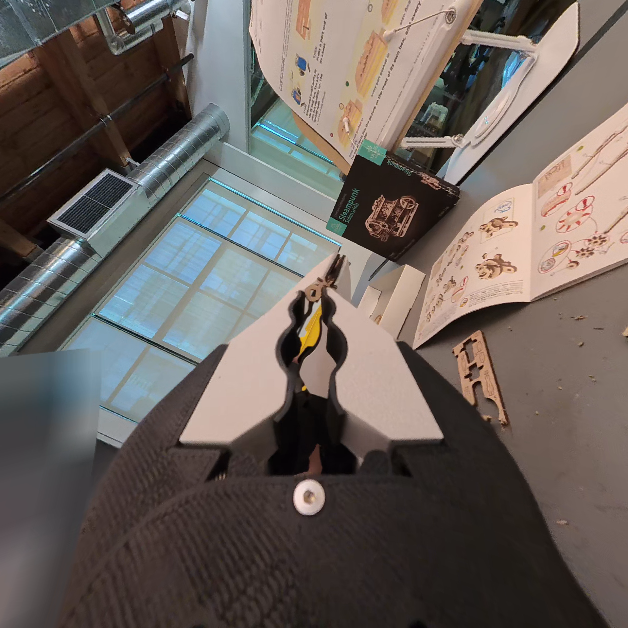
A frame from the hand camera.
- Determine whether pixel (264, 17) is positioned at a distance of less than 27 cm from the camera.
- no
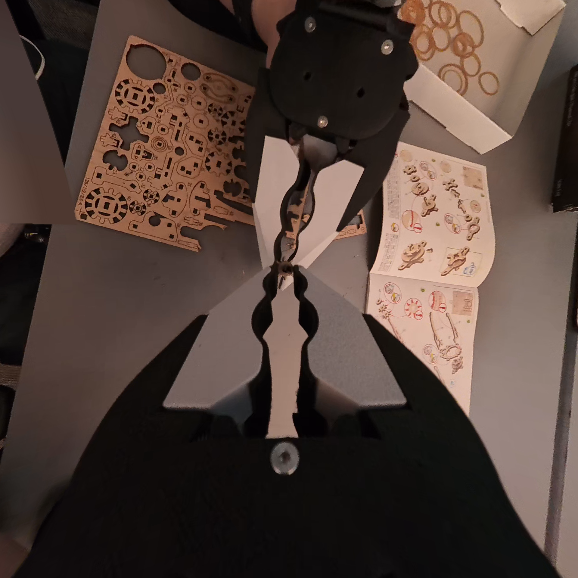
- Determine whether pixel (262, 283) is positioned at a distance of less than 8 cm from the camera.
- no
